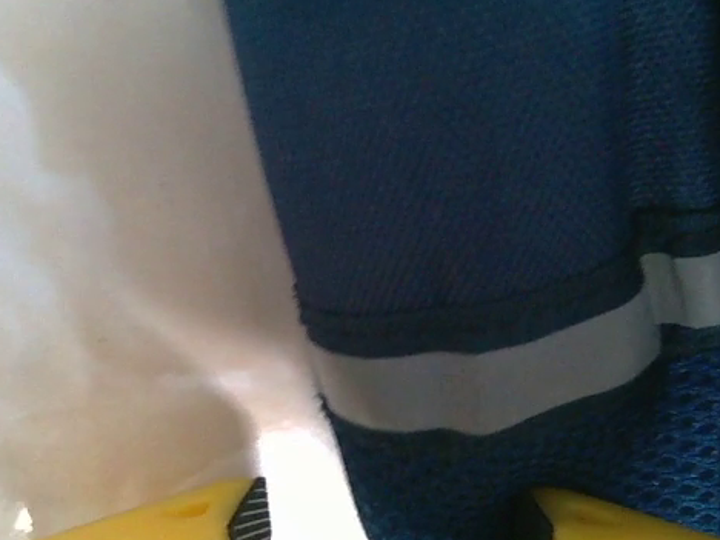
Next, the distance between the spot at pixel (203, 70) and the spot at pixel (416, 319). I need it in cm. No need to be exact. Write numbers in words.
four centimetres
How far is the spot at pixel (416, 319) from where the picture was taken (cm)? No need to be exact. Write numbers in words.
seven centimetres
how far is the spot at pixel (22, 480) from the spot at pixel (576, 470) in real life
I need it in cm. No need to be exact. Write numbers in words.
eight centimetres
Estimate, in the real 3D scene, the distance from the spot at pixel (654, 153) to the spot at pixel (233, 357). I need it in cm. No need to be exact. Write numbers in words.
seven centimetres
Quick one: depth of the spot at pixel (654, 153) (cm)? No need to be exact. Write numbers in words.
eight centimetres
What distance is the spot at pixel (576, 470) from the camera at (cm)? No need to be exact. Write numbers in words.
eight centimetres
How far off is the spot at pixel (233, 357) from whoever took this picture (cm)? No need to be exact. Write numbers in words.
nine centimetres
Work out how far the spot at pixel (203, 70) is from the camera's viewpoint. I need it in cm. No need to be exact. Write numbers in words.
eight centimetres
